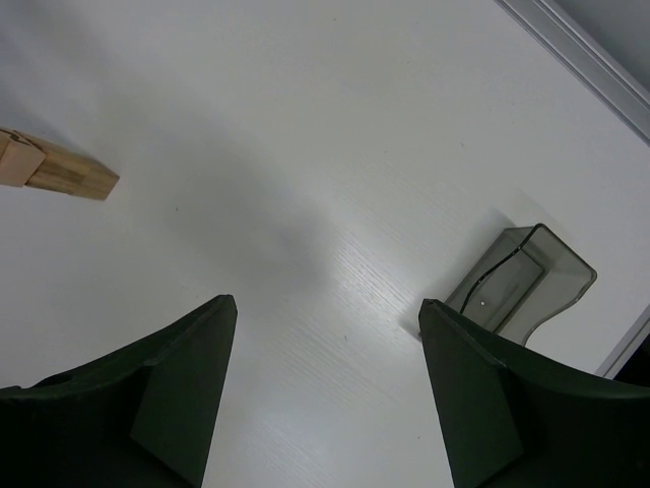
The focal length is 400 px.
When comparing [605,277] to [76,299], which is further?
[605,277]

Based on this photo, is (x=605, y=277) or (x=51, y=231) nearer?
(x=51, y=231)

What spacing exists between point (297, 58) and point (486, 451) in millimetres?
409

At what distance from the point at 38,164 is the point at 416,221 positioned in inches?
13.13

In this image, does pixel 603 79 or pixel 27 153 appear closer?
pixel 27 153

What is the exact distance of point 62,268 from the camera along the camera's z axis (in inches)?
15.65

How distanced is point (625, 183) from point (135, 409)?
1.735 ft

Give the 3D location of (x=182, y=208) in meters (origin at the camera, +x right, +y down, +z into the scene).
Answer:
(-0.153, -0.041, 0.405)

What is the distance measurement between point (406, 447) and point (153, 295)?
0.315 meters

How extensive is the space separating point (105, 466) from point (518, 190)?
1.477 ft

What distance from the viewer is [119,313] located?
0.404 m

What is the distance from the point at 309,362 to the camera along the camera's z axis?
0.422 meters

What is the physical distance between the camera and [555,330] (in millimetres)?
443

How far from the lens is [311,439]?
0.426 m

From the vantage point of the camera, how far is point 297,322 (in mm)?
420

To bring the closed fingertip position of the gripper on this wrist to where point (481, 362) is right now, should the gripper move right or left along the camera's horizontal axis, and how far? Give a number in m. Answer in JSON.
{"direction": "right", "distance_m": 0.035}

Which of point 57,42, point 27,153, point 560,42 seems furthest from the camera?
point 560,42

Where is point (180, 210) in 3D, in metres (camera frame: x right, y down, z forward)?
(-0.155, -0.039, 0.405)

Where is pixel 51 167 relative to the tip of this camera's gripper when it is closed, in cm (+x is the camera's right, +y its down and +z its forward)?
(-20.6, -8.2, 14.5)

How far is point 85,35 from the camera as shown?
391 millimetres

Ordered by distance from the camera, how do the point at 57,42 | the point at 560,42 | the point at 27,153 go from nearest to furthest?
1. the point at 27,153
2. the point at 57,42
3. the point at 560,42

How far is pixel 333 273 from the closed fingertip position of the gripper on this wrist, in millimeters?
272

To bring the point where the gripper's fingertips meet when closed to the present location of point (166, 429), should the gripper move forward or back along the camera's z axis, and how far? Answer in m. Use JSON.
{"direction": "back", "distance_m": 0.063}

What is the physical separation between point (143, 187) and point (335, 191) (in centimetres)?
19.5

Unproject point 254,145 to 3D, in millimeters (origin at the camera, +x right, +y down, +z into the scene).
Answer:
(-80, -105, 408)

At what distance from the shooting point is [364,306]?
0.425m

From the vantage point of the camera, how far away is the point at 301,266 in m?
0.417
